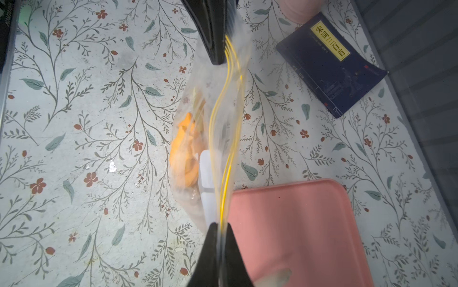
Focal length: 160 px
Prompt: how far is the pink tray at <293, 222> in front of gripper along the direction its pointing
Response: In the gripper's forward direction, the gap from the tips to the pink tray at <293, 222> measures 10.8 centimetres.

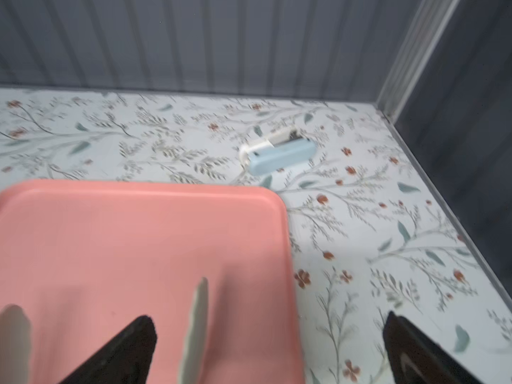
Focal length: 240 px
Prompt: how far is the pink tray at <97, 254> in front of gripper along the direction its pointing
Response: In the gripper's forward direction, the gap from the tips to the pink tray at <97, 254> measures 11.4 centimetres.

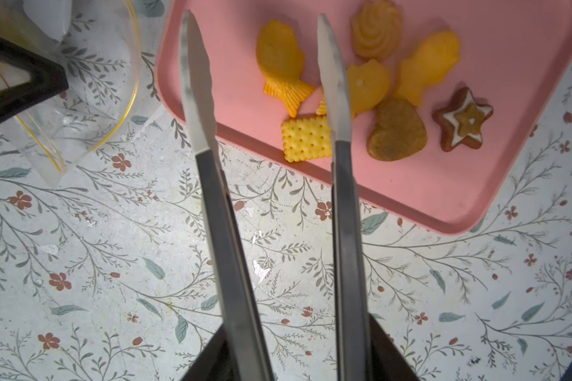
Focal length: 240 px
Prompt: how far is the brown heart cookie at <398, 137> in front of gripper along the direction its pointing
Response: In the gripper's forward direction, the gap from the tips to the brown heart cookie at <398, 137> measures 13.7 centimetres.

